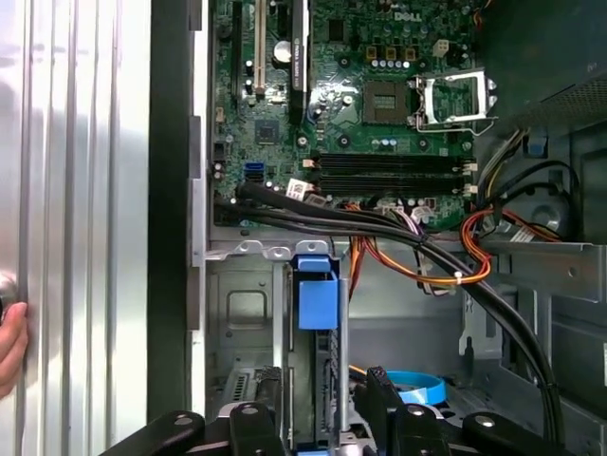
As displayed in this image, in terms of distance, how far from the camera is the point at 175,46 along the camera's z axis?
183mm

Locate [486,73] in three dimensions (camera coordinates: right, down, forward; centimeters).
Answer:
(17.0, -14.8, 34.7)

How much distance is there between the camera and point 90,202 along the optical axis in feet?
1.148

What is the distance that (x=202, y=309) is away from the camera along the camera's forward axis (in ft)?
0.624

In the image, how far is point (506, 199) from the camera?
36.4 cm

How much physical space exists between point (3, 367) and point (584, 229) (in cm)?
53.8

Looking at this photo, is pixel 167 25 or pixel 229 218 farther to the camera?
pixel 229 218

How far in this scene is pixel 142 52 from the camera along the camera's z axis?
1.162ft

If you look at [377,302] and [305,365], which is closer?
[305,365]

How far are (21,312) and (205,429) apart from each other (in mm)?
321

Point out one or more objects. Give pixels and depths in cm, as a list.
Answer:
- upright disk [316,302]: 20.3 cm

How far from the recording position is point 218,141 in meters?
0.339

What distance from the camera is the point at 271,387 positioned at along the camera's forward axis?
0.124 m

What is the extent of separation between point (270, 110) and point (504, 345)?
0.945 ft

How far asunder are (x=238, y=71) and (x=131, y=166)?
134mm

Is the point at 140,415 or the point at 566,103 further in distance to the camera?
the point at 140,415

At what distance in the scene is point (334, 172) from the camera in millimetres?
342

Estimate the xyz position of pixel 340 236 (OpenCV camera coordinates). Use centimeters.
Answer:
(2.7, 0.3, 27.9)
